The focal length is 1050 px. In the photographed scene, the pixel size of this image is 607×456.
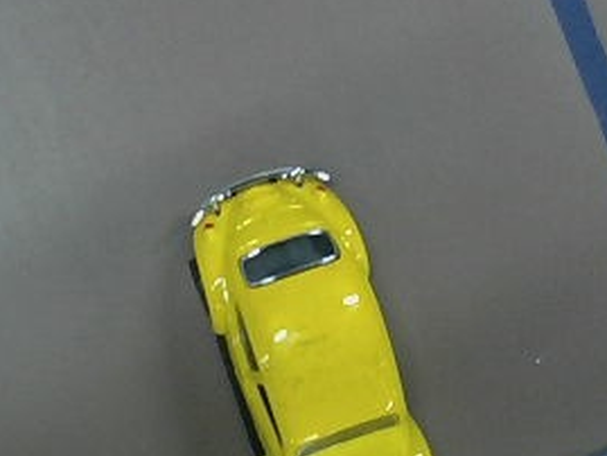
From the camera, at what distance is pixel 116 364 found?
0.299 m

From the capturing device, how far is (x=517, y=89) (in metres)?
0.322

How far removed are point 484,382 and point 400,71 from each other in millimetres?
96

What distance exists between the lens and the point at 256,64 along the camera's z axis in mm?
308

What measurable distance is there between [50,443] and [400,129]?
13.8 cm

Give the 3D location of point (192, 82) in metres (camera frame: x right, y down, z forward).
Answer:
(-0.032, -0.042, 0.305)

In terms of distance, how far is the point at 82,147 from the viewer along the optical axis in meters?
0.299

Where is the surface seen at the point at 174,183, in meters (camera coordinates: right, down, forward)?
(-0.037, -0.013, 0.304)

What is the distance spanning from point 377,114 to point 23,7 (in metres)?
0.106

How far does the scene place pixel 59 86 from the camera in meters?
0.298

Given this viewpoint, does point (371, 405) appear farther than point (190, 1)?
No

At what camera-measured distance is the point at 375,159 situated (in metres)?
0.314

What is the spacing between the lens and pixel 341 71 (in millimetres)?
313

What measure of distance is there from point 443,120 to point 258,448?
110mm

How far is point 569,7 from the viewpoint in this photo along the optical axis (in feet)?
1.066

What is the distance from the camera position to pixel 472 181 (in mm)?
319

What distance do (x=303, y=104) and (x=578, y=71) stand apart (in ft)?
0.272

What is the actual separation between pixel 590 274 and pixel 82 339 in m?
0.153

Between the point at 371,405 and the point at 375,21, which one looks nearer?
the point at 371,405

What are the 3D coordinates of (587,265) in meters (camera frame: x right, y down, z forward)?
(0.085, 0.012, 0.324)

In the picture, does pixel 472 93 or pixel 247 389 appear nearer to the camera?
pixel 247 389
